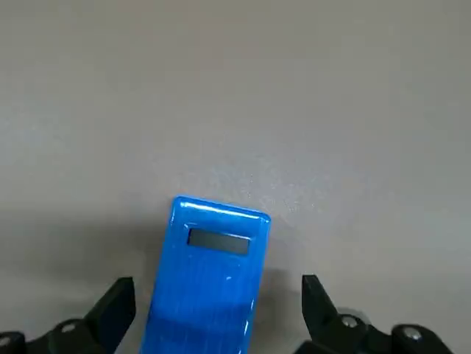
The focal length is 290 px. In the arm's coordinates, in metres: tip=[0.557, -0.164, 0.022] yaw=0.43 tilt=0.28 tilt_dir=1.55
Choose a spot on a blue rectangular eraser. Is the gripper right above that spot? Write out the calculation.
Blue rectangular eraser: at (210, 280)
Spot straight below the gripper: (220, 278)
Error right in the image ≈ -0.006 m
Error up in the image ≈ 0.002 m
Image right, in the arm's axes = (cos(yaw), sin(yaw)) = (cos(0.43), sin(0.43)) = (0.909, 0.417)
Image up, in the arm's axes = (-sin(yaw), cos(yaw)) = (-0.417, 0.909)
Move = error right * image right + error up * image up = -0.006 * (0.909, 0.417) + 0.002 * (-0.417, 0.909) = (-0.006, -0.001) m
Target = tip + move = (0.557, -0.164) + (-0.006, -0.001) = (0.551, -0.165) m
Length of the move = sqrt((-0.006)^2 + (-0.001)^2) = 0.006 m
Lined up (within 0.02 m)? 0.006 < 0.02, so yes
